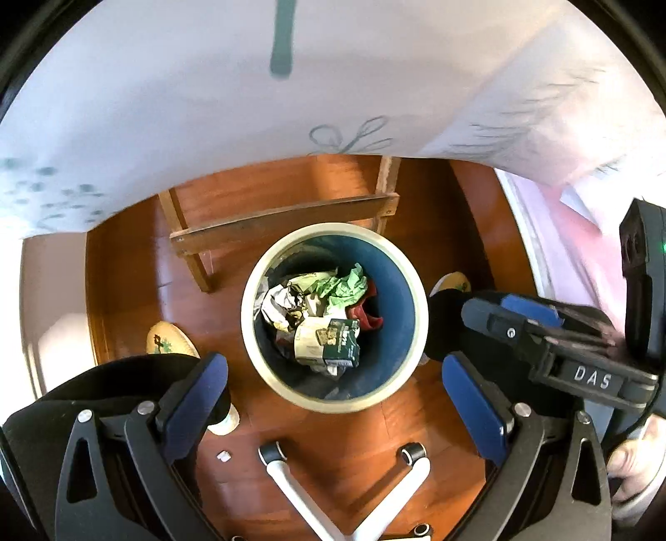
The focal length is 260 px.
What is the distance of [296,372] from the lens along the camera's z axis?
393 millimetres

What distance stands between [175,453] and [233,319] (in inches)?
18.85

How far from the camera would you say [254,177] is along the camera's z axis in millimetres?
581

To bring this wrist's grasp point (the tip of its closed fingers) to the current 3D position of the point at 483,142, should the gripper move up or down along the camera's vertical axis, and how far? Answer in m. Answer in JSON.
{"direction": "up", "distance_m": 0.097}

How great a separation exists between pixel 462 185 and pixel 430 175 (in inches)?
8.25

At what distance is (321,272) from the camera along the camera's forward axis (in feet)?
1.464

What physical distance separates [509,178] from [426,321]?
0.329 meters

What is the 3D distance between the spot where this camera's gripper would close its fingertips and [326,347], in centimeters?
25.1

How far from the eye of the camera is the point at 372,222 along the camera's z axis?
1.791 ft

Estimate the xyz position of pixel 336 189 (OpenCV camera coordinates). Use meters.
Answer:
(0.013, -0.234, 0.624)

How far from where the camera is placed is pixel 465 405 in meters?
0.087

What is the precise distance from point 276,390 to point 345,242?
21.6 cm

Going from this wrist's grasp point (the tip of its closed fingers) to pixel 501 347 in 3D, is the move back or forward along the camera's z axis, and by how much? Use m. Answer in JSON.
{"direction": "forward", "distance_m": 0.150}

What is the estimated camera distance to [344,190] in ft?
2.060

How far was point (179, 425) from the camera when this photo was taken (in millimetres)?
66

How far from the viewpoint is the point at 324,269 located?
0.451 metres

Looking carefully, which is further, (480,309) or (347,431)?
(347,431)

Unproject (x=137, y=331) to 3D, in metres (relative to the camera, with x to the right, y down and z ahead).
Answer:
(-0.438, 0.113, 0.449)

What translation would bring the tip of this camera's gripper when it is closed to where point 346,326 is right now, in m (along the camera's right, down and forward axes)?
(0.024, 0.037, 0.268)

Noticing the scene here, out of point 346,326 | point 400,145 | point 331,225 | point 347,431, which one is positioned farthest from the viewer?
point 347,431

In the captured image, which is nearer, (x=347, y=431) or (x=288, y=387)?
(x=288, y=387)

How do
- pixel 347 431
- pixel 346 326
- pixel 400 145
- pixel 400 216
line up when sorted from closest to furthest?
pixel 400 145, pixel 346 326, pixel 347 431, pixel 400 216

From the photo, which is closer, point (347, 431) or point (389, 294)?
point (389, 294)

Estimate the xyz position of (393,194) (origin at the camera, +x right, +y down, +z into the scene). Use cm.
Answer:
(11.7, -16.5, 45.8)

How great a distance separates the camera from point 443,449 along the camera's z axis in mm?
549

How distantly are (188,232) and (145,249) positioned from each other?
0.794ft

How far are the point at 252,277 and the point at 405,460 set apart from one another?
575mm
